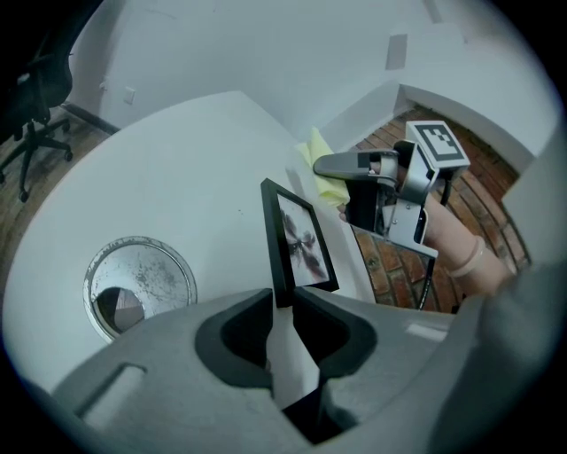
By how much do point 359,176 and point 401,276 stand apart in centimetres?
39.1

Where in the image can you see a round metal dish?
(140, 285)

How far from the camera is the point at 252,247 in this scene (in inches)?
4.60

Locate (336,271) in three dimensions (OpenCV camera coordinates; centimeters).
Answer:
(9.4, 8.4, 22.0)

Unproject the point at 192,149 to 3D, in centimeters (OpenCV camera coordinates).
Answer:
(-9.5, -7.9, 11.4)

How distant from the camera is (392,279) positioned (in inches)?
12.93

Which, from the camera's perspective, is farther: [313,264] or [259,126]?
[259,126]

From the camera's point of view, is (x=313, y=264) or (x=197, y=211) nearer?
(x=197, y=211)

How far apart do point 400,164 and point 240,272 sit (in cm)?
19.8

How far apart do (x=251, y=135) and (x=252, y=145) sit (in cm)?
4.5

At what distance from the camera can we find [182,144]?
105 mm

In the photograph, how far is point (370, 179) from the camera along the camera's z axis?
0.133 meters

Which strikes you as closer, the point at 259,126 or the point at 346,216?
the point at 346,216

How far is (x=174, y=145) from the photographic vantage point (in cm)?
9.9

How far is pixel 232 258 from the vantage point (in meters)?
0.098

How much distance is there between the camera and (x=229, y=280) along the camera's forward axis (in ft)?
0.288

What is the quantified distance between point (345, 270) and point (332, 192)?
0.180 meters

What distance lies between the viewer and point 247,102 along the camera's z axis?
0.375 metres
